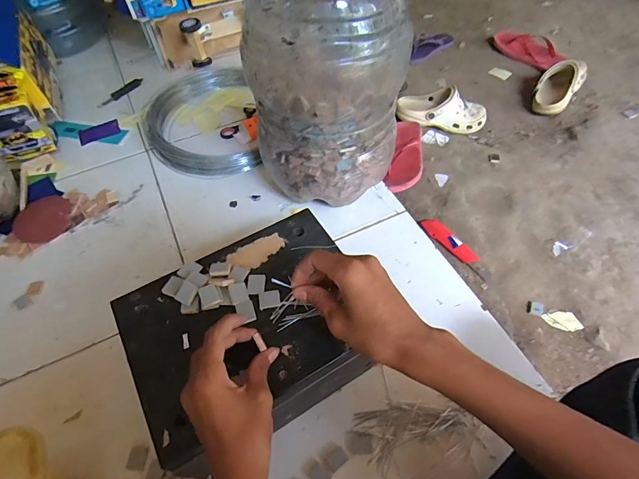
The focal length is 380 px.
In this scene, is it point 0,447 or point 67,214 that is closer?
point 0,447

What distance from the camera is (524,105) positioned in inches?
43.15

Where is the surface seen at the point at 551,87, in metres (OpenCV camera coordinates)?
(0.665, -0.438, 1.083)

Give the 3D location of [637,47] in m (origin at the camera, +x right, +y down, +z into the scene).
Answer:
(1.000, -0.603, 1.186)

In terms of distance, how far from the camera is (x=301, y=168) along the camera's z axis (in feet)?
1.960

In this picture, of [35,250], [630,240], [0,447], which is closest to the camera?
[0,447]

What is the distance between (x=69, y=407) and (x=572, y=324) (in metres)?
0.792

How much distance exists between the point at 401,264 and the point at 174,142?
1.757 ft

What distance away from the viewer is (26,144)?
2.423 feet

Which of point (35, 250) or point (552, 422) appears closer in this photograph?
point (552, 422)

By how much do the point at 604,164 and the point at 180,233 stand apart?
0.924 m

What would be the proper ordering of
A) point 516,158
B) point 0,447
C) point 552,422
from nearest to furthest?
point 552,422, point 0,447, point 516,158

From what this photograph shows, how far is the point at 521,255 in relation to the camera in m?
0.730

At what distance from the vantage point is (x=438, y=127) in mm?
969

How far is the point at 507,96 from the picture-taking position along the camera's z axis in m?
1.110

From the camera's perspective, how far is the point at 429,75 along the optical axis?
47.47 inches

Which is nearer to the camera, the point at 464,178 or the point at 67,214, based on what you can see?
the point at 67,214

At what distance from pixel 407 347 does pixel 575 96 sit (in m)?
1.180

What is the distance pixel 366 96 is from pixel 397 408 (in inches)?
16.25

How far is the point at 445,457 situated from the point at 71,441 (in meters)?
0.473

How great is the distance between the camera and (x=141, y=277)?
0.624 meters

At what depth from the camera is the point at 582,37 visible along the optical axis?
1.250 m

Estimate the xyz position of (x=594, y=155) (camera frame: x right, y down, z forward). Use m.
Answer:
(0.626, -0.191, 0.858)
